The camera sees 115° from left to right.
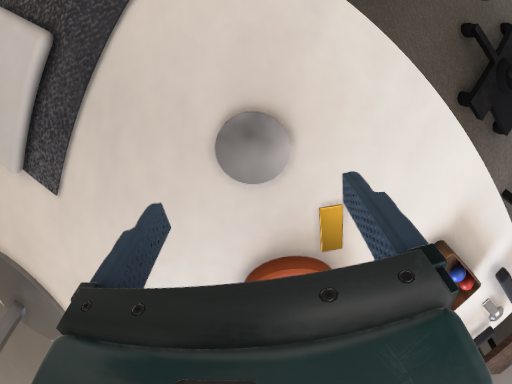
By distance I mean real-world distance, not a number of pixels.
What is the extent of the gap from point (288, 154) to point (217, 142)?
0.064m

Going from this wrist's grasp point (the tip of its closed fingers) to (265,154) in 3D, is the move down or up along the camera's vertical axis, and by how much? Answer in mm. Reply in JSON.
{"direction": "up", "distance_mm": 40}

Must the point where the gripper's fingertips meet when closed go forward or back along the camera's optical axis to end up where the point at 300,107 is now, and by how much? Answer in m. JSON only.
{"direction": "forward", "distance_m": 0.060}

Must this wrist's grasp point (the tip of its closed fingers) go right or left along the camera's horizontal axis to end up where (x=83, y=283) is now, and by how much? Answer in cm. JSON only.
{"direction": "left", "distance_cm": 6.9}

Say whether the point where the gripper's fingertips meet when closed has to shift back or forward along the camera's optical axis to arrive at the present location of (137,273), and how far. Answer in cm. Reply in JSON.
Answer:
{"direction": "back", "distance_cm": 4.2}

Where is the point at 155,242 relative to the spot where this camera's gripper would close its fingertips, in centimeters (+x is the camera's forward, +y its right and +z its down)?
(-1.8, -5.4, 2.2)

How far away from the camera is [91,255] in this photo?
296mm

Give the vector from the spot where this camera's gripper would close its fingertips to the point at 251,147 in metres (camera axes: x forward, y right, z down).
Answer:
(0.072, -0.001, -0.046)

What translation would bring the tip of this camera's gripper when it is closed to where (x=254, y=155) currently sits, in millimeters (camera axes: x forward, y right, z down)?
(75, 1, -39)

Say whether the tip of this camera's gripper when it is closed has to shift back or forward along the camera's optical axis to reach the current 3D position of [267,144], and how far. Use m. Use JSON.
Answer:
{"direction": "forward", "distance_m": 0.071}

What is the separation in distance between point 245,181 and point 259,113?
65 mm

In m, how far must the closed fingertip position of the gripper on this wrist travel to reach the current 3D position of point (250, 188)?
0.096

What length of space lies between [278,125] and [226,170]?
63 millimetres

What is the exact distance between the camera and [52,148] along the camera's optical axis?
222mm

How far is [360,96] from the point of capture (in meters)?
0.206

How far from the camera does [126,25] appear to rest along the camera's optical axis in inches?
6.92

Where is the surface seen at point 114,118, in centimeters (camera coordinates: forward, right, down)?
(21.6, -13.8, -7.1)

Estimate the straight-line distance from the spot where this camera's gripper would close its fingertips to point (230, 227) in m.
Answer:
0.123

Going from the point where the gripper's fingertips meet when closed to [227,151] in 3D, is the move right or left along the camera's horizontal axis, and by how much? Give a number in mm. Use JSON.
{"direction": "left", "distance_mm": 23}

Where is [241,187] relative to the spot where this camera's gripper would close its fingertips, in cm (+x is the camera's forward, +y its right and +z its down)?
(9.5, -1.1, -1.1)
